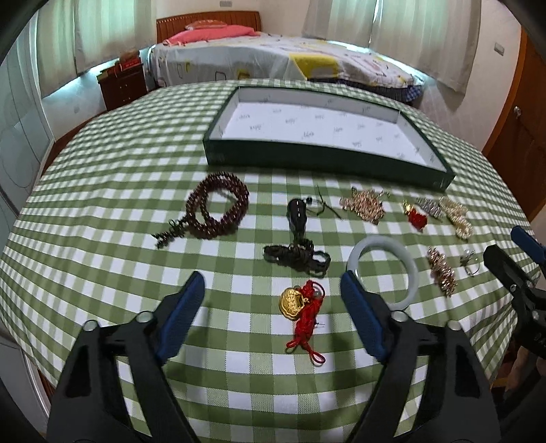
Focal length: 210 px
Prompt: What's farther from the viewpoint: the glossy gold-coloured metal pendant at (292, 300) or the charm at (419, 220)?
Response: The charm.

